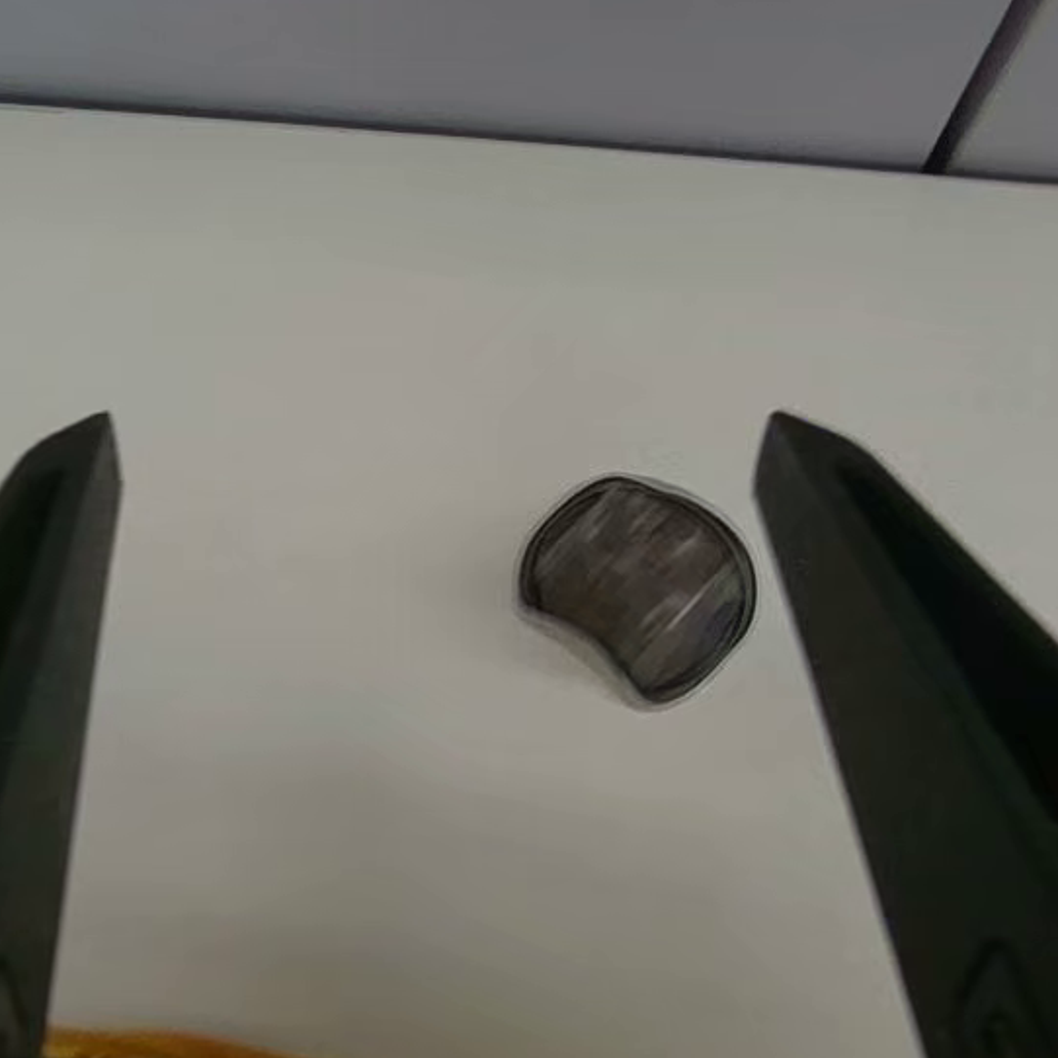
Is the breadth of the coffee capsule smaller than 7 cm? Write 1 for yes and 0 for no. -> 1
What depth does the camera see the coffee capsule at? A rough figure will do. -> 18 cm.
